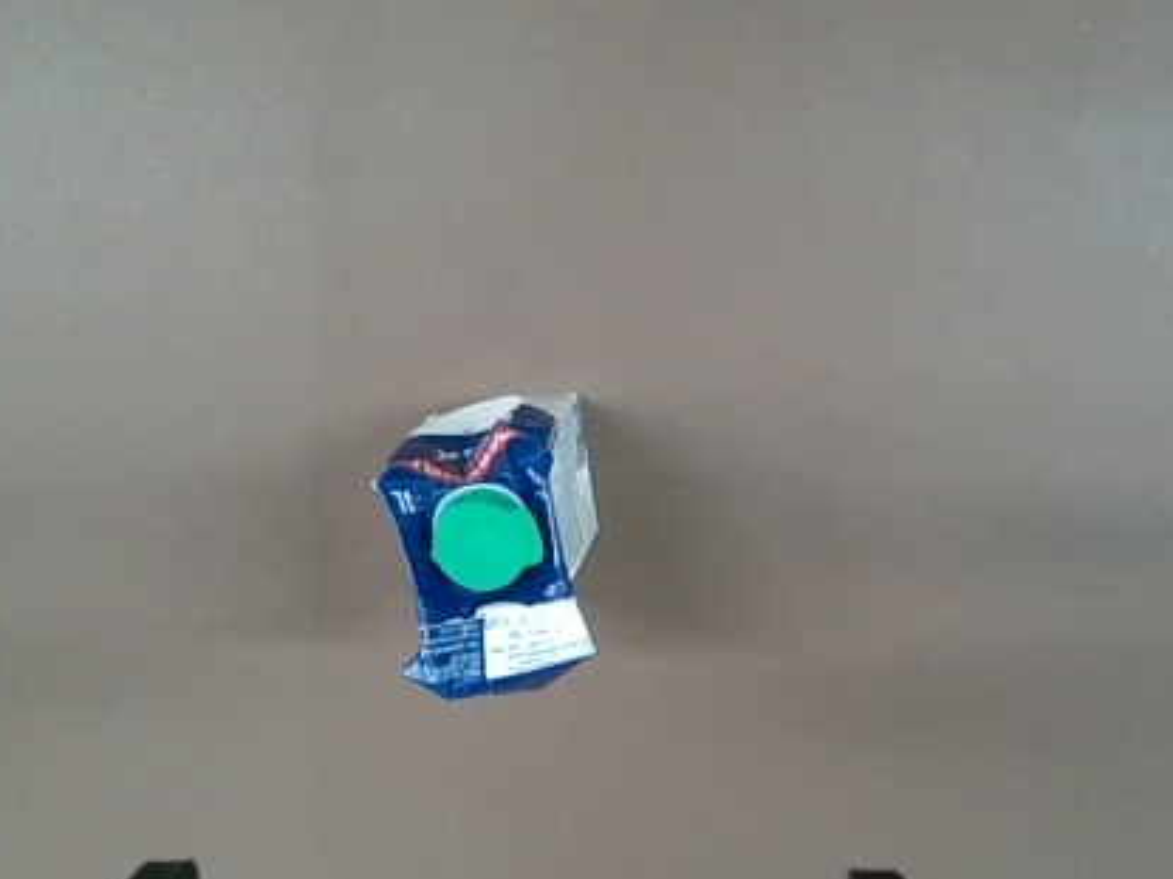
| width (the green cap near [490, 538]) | 33 millimeters |
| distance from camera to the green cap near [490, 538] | 341 millimeters |
